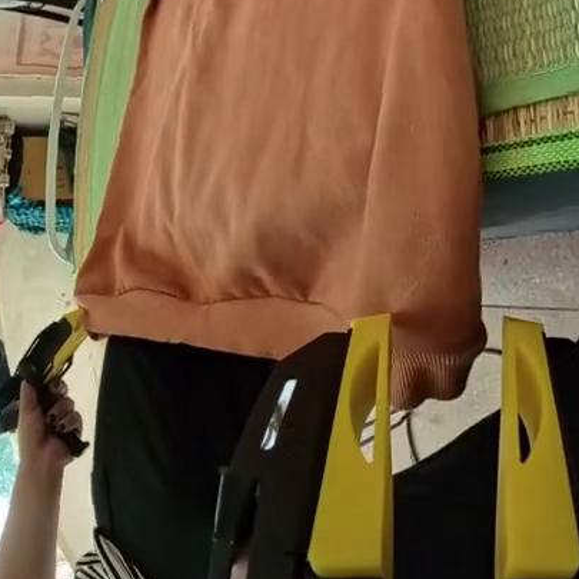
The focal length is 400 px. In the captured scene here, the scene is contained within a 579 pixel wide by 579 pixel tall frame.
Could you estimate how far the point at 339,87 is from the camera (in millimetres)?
216

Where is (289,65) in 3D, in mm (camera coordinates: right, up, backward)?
(-10, 151, -259)

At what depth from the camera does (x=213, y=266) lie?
363 mm

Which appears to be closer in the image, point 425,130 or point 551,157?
point 551,157

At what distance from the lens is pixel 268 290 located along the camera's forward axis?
32.8cm

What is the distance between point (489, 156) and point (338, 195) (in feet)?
0.30

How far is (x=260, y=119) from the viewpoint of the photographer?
0.930ft

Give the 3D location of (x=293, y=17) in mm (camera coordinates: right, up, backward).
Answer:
(-12, 191, -259)

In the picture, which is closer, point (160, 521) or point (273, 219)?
point (273, 219)

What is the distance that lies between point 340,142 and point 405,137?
2.20 inches

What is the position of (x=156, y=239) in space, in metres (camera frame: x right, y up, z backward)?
(-0.156, 0.057, -0.471)

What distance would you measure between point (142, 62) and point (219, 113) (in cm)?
37.5

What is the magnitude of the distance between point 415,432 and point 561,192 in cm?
85.0

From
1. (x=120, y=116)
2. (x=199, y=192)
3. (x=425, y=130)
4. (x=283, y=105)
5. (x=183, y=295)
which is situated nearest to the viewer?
(x=425, y=130)

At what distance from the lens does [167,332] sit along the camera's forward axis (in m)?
0.44

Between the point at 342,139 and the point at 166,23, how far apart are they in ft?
1.60

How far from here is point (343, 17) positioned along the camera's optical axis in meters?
0.21

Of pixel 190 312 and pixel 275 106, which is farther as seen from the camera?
pixel 190 312

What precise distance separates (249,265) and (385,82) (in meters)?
0.17

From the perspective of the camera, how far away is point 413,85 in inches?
6.27

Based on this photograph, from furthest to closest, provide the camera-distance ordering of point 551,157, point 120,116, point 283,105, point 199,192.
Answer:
point 120,116 > point 199,192 > point 283,105 > point 551,157

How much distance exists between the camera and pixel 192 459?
1.308 ft

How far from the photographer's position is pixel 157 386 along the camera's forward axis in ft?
1.48
